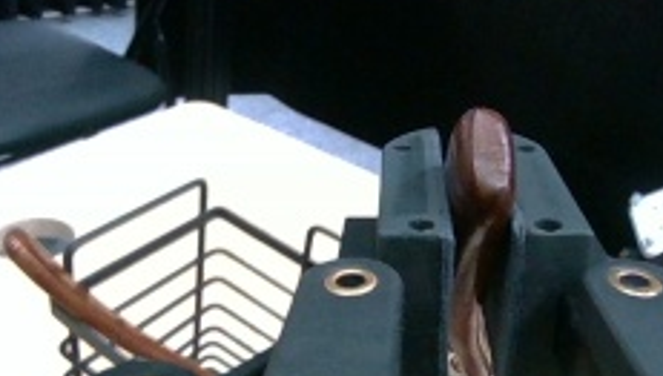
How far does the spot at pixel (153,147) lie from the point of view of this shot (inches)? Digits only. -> 22.2
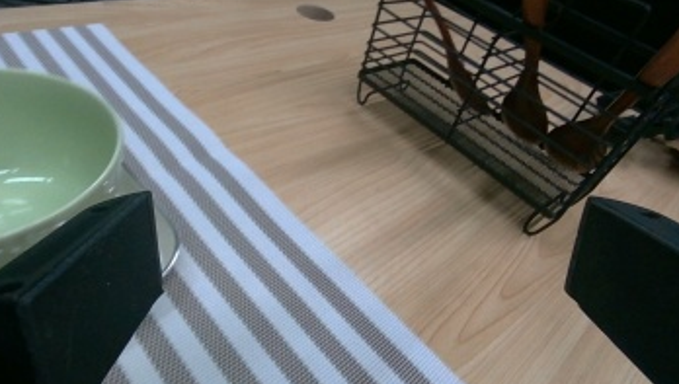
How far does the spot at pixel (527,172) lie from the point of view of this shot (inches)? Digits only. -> 15.0
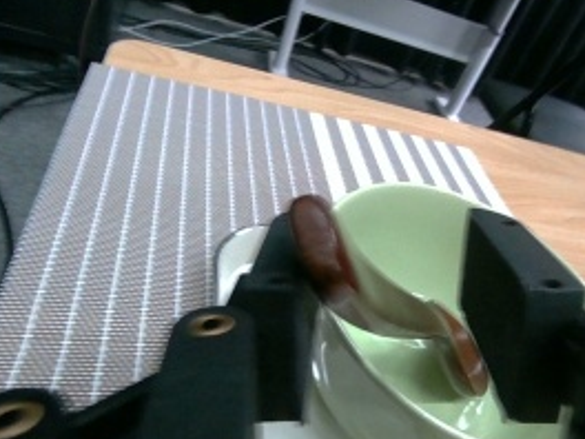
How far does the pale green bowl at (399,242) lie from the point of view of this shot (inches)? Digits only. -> 8.7
